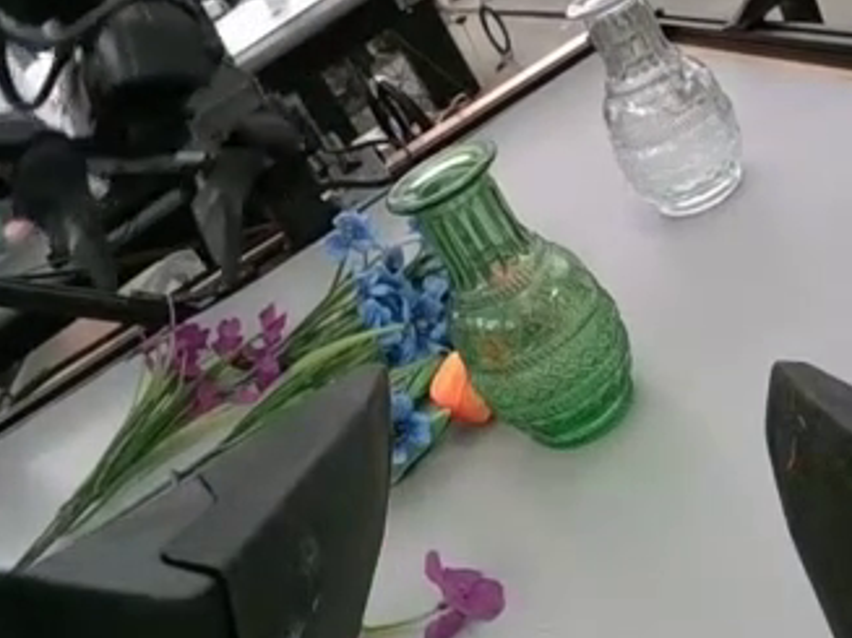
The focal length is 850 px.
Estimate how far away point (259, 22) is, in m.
1.38
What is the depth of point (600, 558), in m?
0.32
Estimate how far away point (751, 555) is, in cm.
28.3
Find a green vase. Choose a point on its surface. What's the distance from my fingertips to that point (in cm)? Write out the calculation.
Where the fingertips would meet: pixel (589, 399), depth ≈ 10.9 cm
Green vase: pixel (540, 342), depth ≈ 34.5 cm
Ahead = object depth - fingertip depth = 34.5 - 10.9 = 23.6 cm
Right of the fingertips ≈ 0.3 cm
Down from the fingertips ≈ 1.7 cm
Total distance = √(ahead² + right² + down²) = √(23.6² + 0.3² + 1.7²) = 23.7 cm
